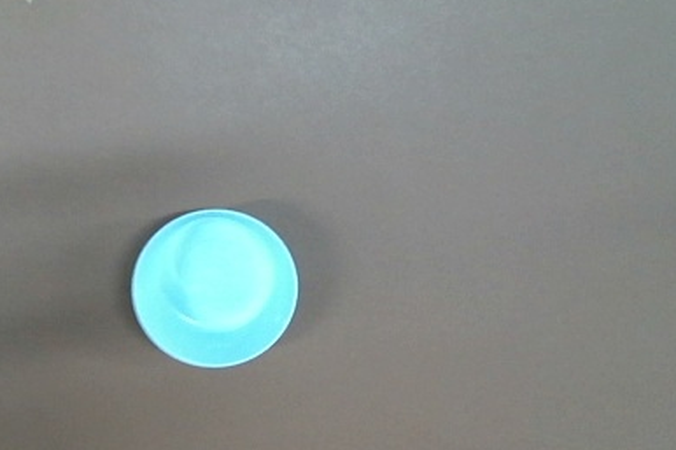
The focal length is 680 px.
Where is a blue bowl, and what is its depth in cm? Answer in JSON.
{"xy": [212, 293], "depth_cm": 53.4}
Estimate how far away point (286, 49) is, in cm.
49.3
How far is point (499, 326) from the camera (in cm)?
55.7
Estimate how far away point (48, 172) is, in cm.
50.9
